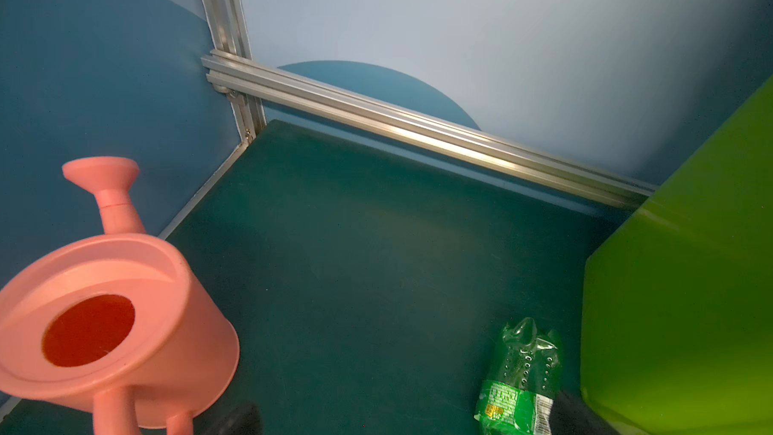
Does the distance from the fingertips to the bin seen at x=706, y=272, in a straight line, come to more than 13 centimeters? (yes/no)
yes
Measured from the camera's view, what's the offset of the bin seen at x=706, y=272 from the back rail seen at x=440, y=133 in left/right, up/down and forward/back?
18.9 centimeters to the right / 15.5 centimeters down / 15.1 centimeters back
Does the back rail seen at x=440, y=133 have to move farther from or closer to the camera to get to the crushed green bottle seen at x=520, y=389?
closer
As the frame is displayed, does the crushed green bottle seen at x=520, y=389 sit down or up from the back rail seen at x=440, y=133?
down
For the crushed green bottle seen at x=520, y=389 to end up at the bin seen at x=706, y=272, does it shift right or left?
right
